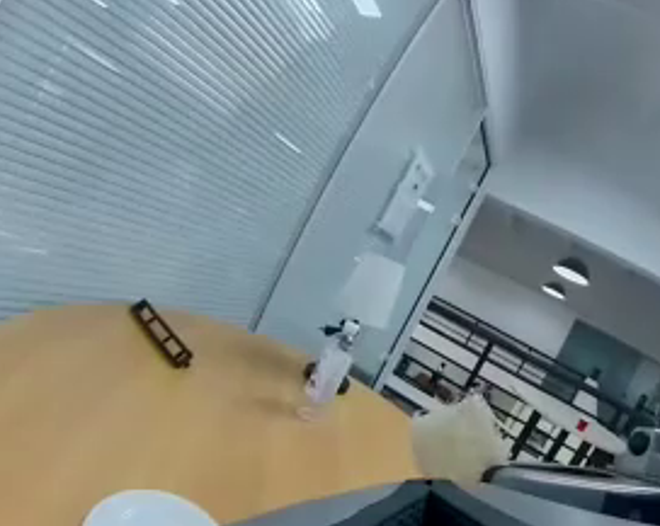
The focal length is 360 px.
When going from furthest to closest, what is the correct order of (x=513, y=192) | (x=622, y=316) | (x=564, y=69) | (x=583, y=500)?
(x=622, y=316)
(x=513, y=192)
(x=564, y=69)
(x=583, y=500)

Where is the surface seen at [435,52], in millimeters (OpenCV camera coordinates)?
(426, -951, 1477)

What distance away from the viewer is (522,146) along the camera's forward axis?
2.967 m

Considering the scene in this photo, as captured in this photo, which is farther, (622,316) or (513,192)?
(622,316)

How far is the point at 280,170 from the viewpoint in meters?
1.155

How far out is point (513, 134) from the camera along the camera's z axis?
2824mm

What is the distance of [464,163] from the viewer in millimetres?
2469

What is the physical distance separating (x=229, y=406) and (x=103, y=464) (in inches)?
11.16

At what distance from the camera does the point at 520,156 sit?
2960mm

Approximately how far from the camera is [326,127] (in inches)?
48.21

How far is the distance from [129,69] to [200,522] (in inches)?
31.51

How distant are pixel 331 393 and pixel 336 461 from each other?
144 mm

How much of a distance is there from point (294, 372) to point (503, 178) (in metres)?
2.805

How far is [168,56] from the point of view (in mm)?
746

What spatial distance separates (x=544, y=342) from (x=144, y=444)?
4.440 meters

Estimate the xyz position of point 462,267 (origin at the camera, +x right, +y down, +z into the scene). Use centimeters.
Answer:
(165.8, 4.7, 442.0)

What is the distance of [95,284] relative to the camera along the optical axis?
833 millimetres

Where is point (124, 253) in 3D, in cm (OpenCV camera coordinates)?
(-49.3, -2.8, 86.9)

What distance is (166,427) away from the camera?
0.528 m

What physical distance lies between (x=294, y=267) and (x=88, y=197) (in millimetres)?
782

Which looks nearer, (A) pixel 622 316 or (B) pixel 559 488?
(B) pixel 559 488

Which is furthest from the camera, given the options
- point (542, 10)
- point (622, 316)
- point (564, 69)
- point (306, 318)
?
point (622, 316)

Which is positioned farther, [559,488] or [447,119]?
[447,119]
